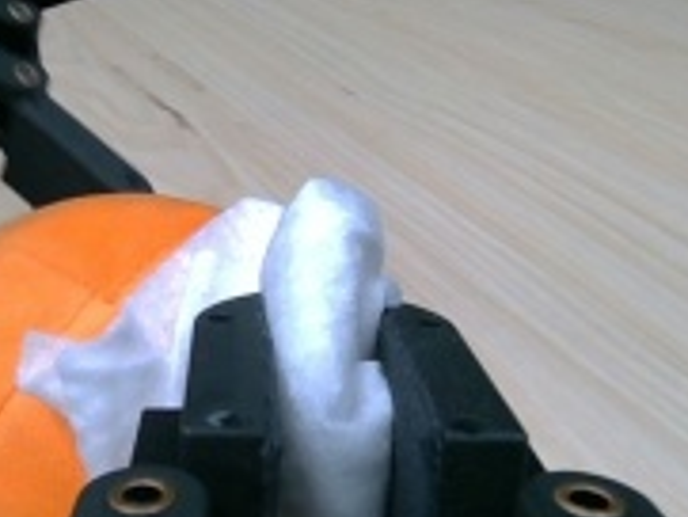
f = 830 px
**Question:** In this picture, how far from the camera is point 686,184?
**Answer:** 0.360m

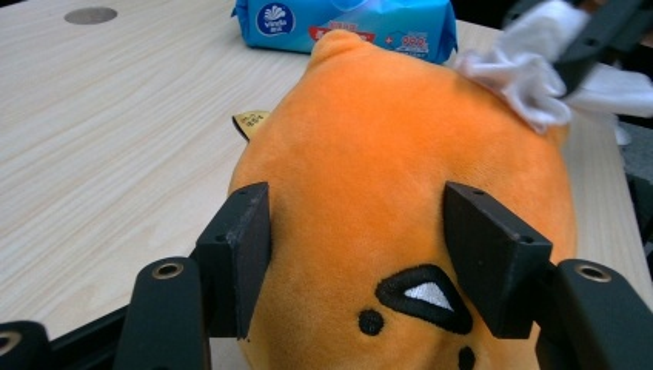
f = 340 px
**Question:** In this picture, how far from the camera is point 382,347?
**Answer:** 0.079m

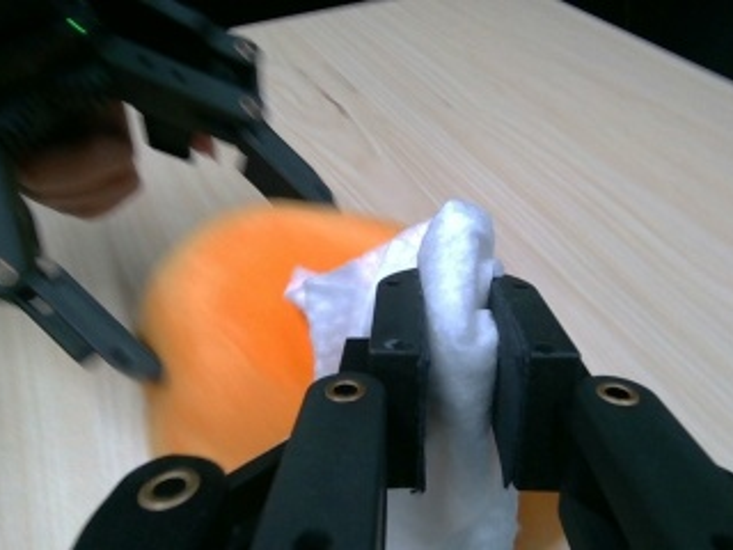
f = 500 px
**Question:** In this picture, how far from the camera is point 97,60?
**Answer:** 0.158m

